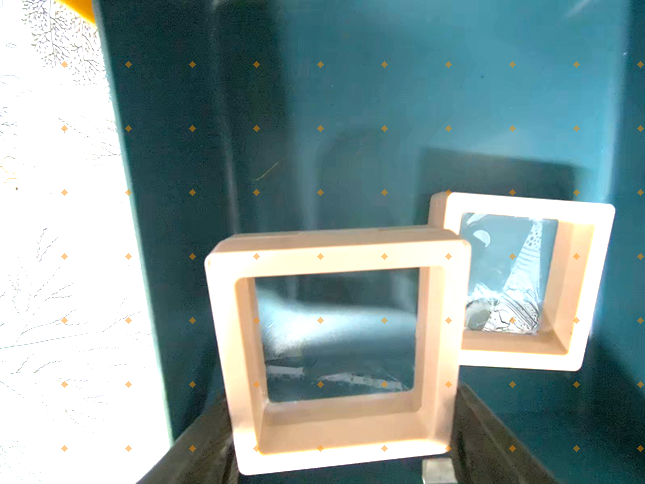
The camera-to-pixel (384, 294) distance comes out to 0.133 meters.
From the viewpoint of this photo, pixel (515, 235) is 0.125 meters away.
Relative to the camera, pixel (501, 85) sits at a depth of 0.117 meters.
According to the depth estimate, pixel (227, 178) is 0.130 meters from the camera.
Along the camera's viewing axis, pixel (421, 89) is 0.120 meters out.
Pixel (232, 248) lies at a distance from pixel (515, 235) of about 0.127 meters.
